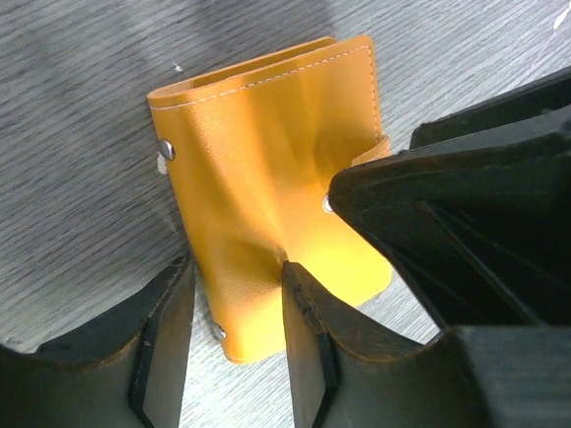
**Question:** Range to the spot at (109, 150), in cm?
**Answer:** Looking through the camera, the spot at (109, 150) is about 12.1 centimetres away.

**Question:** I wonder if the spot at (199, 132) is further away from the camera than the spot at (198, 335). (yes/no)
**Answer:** no

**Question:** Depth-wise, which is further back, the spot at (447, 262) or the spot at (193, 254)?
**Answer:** Between the spot at (447, 262) and the spot at (193, 254), the one lying at greater depth is the spot at (193, 254).

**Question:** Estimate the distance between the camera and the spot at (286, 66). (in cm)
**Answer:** The spot at (286, 66) lies at roughly 12.6 centimetres from the camera.

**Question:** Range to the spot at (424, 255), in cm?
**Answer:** Looking through the camera, the spot at (424, 255) is about 11.4 centimetres away.

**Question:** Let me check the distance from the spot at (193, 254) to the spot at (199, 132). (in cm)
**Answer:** Straight-line distance, the spot at (193, 254) to the spot at (199, 132): 4.6 centimetres.

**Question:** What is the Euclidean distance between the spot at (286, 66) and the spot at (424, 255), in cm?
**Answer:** Measured in 3D, the distance from the spot at (286, 66) to the spot at (424, 255) is 6.6 centimetres.

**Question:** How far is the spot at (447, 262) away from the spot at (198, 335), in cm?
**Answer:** The Euclidean distance from the spot at (447, 262) to the spot at (198, 335) measures 9.9 centimetres.

